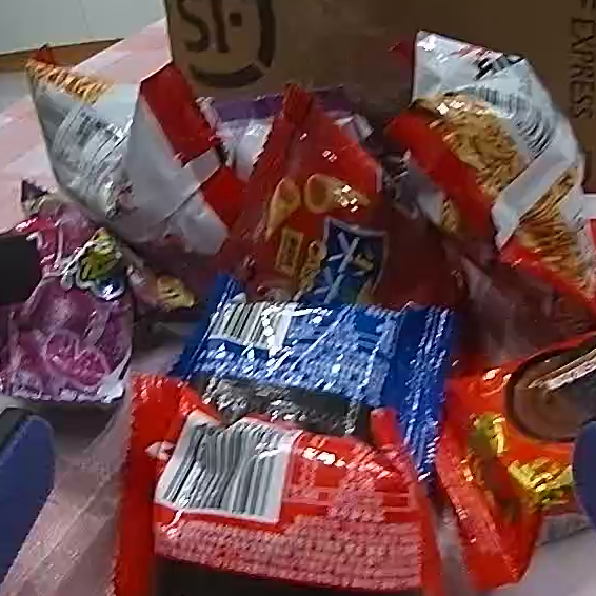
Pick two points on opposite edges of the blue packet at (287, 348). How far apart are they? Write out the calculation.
Physical size: about 7.3 cm
Endpoints: (199, 321), (443, 397)
Size in pixels = sqrt((443 - 199)^2 + (397 - 321)^2) = 256 px
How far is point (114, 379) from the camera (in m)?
0.180
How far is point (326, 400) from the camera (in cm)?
15.9
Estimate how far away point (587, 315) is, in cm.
17.1
